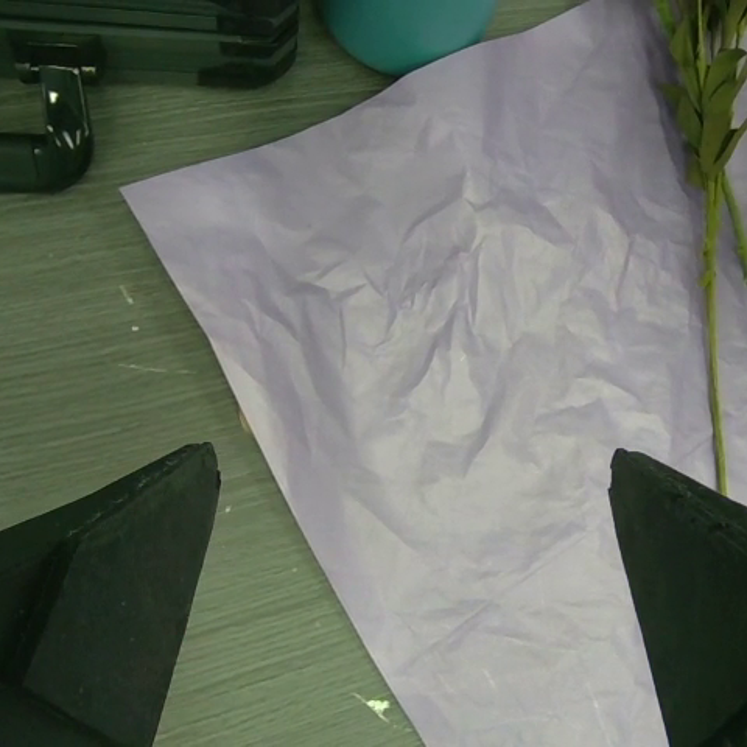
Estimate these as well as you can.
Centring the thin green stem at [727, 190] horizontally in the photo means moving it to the left.
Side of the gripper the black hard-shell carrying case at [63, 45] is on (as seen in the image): left
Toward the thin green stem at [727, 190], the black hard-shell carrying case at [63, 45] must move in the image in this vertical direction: down.
